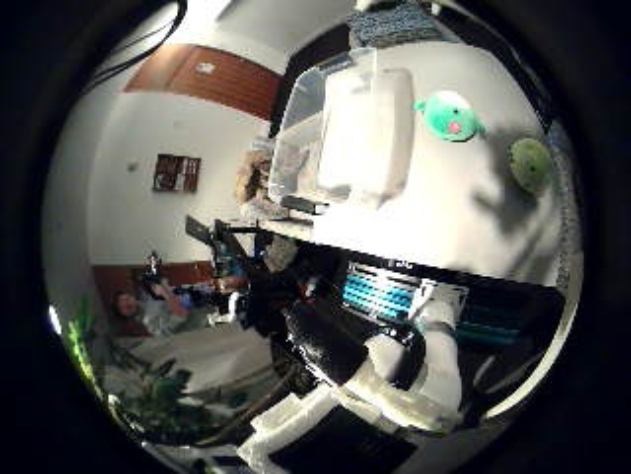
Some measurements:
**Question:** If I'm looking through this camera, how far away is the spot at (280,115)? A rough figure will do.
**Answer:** 84 inches

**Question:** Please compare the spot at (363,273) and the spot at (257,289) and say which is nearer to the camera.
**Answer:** the spot at (363,273)

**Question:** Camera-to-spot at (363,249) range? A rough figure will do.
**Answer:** 16 inches

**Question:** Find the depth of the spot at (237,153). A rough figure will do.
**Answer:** 85 inches

